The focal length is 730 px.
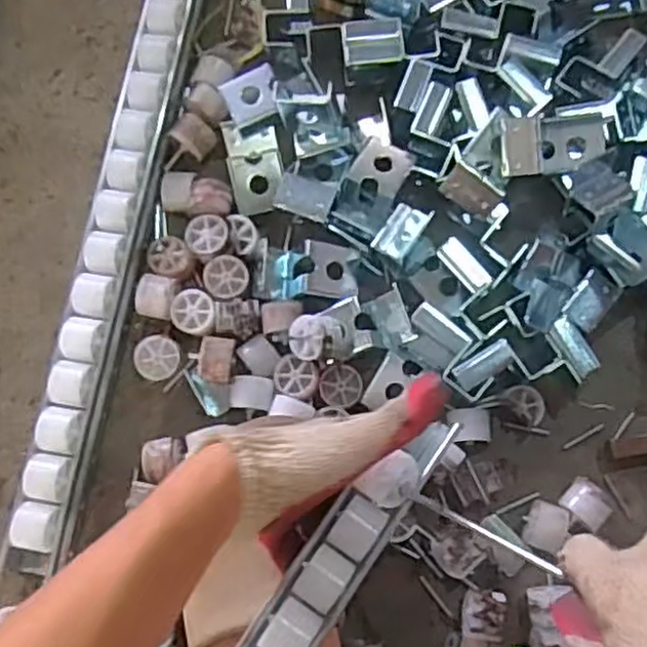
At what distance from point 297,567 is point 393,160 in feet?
1.12

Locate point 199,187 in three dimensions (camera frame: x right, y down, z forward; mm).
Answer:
(-100, -111, 611)

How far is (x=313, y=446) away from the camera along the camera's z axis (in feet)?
1.27

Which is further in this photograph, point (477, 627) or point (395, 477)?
point (477, 627)

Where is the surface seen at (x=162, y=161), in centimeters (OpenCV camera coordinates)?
(-13.4, -13.6, 63.0)

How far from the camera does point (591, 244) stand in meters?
0.57

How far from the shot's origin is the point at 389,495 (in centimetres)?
43.4

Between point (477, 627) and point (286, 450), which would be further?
point (477, 627)

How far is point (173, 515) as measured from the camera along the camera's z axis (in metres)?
0.33

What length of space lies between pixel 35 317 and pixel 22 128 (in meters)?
0.17

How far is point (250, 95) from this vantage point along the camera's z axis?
2.046 feet

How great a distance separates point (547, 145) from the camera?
0.59m

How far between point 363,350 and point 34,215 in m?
0.30

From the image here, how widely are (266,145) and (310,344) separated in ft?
0.64

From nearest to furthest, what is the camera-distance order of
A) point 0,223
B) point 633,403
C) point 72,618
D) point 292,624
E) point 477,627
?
point 72,618 → point 292,624 → point 477,627 → point 633,403 → point 0,223

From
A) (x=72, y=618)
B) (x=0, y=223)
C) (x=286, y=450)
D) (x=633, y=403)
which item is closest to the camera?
(x=72, y=618)

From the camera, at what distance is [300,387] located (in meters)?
0.57

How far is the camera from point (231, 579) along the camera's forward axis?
0.47m

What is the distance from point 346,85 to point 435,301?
21.3 cm

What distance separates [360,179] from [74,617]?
0.41 metres

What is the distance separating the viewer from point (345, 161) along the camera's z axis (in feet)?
2.06

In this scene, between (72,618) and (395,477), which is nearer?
(72,618)

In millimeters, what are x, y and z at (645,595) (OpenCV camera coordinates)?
(124, 104, 270)
